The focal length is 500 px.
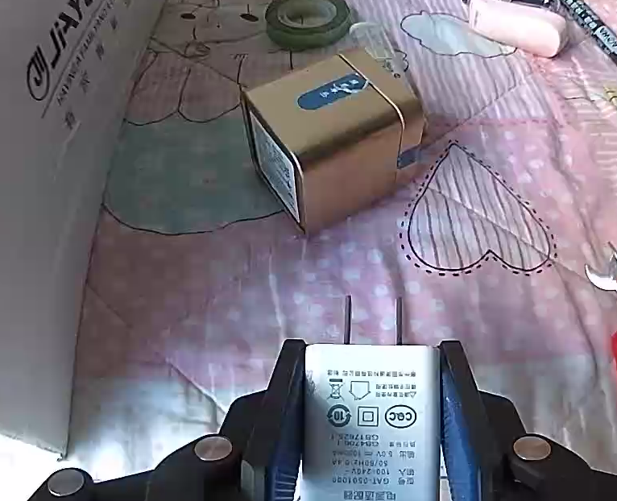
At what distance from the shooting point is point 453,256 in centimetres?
18.3

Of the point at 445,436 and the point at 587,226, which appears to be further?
the point at 587,226

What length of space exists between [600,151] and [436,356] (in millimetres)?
171

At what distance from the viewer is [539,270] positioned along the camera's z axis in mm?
179

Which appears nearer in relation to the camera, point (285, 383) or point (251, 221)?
point (285, 383)

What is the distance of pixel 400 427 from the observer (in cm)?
10.1

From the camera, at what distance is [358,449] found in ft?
0.336

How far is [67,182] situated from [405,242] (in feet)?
0.429

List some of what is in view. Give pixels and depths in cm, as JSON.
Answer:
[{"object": "grey rectangular plastic wall charger", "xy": [372, 446], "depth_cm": 10.2}, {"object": "pink quilted bed", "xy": [533, 180], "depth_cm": 20.1}]

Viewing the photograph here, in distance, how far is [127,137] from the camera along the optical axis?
22.2 cm

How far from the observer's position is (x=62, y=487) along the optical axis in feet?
0.231

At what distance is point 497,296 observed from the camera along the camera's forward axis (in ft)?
0.570

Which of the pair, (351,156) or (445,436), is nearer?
(445,436)

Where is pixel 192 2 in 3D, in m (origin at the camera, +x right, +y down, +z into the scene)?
(-0.077, -0.155, 0.281)

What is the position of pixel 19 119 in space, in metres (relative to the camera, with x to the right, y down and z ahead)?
(-0.090, -0.038, 0.130)

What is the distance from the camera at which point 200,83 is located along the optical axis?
0.784 ft

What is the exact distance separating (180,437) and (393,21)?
0.795ft

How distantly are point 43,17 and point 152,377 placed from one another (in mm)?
129
